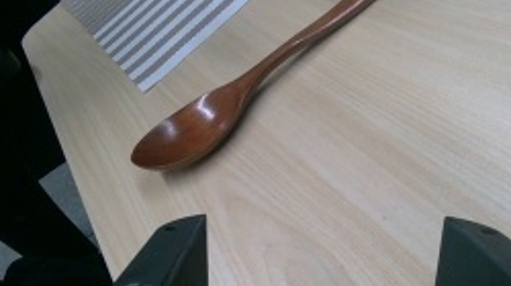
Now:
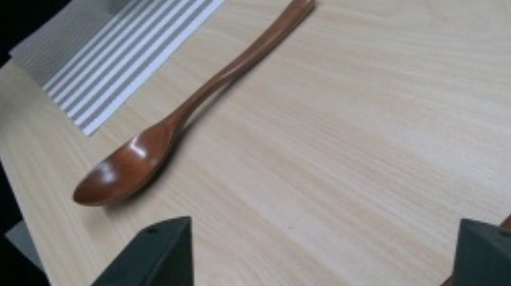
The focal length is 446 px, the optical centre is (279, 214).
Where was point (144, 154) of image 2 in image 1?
[209, 118]
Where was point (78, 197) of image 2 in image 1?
[134, 158]
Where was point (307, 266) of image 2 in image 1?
[406, 265]
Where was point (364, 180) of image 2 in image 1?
[478, 172]
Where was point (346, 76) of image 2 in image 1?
[453, 49]
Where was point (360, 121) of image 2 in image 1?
[472, 102]
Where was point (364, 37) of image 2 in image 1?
[476, 5]
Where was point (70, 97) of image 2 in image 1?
[124, 48]
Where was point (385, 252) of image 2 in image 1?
hidden
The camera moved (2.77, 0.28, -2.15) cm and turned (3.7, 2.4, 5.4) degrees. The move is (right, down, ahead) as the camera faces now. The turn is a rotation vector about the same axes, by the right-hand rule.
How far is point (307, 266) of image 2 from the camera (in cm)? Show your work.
Match in image 1: (406, 265)
Lens distortion: small
Corrected for the turn = (406, 265) rotated by (-3.7, -2.4, -5.4) degrees = (393, 282)
Parallax in x = 393 - 307 = 86 px
Pixels from centre = 393 - 279 = 114 px
Depth = (focal length * move right - pixels from centre * move ahead) / parallax = (446 * 2.77 - 114 * (-2.15)) / 86 = (1235.42 - (-245.1)) / 86 = 1480.52 / 86 = 17.2 cm
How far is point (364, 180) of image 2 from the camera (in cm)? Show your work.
Match in image 1: (478, 172)
Lens distortion: small
Corrected for the turn = (478, 172) rotated by (-3.7, -2.4, -5.4) degrees = (452, 184)
Parallax in x = 452 - 364 = 88 px
Pixels from centre = 452 - 279 = 173 px
Depth = (focal length * move right - pixels from centre * move ahead) / parallax = (446 * 2.77 - 173 * (-2.15)) / 88 = (1235.42 - (-371.95)) / 88 = 1607.37 / 88 = 18.3 cm
